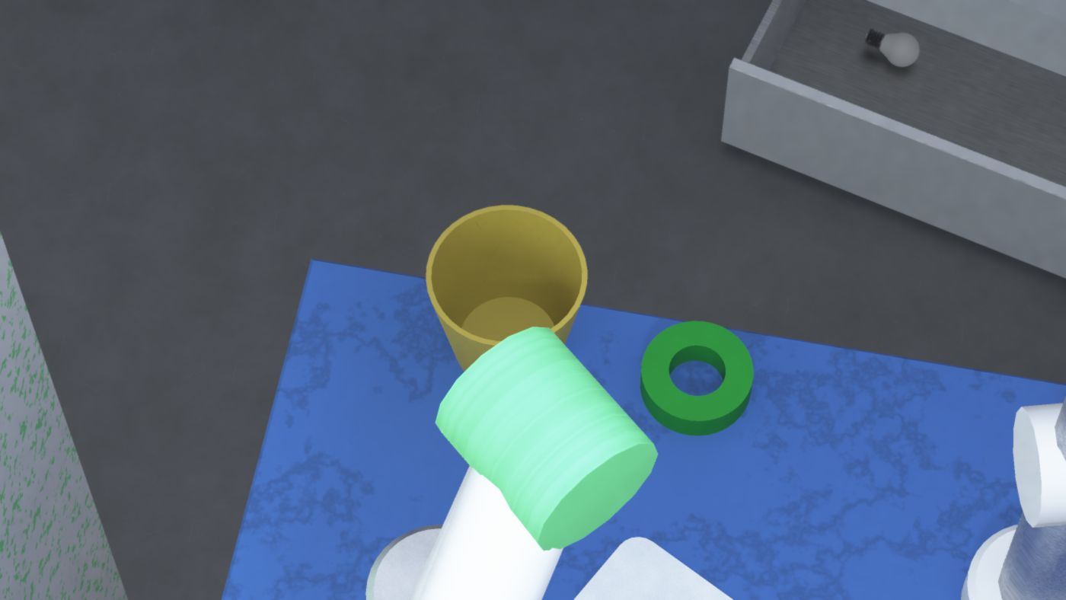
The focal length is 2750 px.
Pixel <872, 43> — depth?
2.67m

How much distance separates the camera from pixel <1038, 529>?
1.37m

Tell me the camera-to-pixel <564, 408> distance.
1.09m

